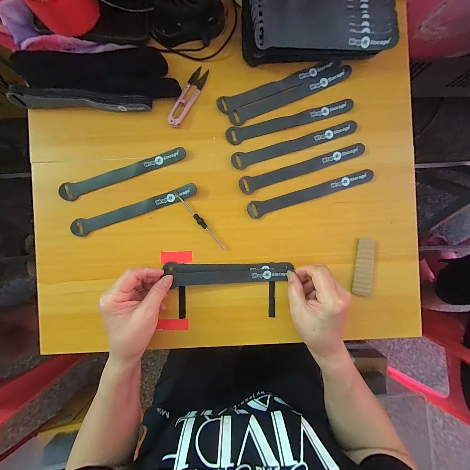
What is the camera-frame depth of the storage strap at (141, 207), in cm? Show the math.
Opposite edges: (70, 231), (196, 191)
Actual size parallel to the image plane: about 20.2 cm
Apparent size = sqrt((196 - 70)^2 + (231 - 191)^2) = 132 px
Focal length: about 210 px
Depth = focal length * actual size / apparent size = 210 * 20.2 / 132 = 32.1 cm
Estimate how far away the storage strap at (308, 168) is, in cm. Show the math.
Opposite edges: (239, 188), (364, 151)
Actual size parallel to the image plane: about 19.9 cm
Apparent size = sqrt((364 - 239)^2 + (188 - 151)^2) = 130 px
Depth = focal length * actual size / apparent size = 210 * 19.9 / 130 = 32.1 cm
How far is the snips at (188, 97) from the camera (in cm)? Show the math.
Opposite edges: (207, 69), (173, 127)
Actual size parallel to the image plane: about 10.3 cm
Apparent size = sqrt((207 - 173)^2 + (127 - 69)^2) = 67 px
Depth = focal length * actual size / apparent size = 210 * 10.3 / 67 = 32.3 cm
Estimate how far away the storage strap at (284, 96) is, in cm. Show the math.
Opposite edges: (230, 120), (351, 69)
Actual size parallel to the image plane: about 20.4 cm
Apparent size = sqrt((351 - 230)^2 + (120 - 69)^2) = 131 px
Depth = focal length * actual size / apparent size = 210 * 20.4 / 131 = 32.7 cm
